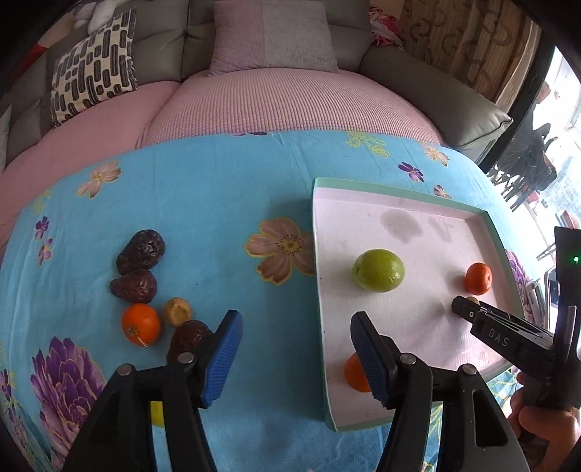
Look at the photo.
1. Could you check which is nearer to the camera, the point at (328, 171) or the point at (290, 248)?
the point at (290, 248)
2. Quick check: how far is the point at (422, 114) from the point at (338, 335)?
0.664 metres
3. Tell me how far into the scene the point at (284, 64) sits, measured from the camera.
0.487 metres
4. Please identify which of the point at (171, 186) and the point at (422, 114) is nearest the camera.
the point at (171, 186)
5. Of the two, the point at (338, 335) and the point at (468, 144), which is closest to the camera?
the point at (338, 335)
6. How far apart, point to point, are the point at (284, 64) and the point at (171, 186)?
0.567 metres
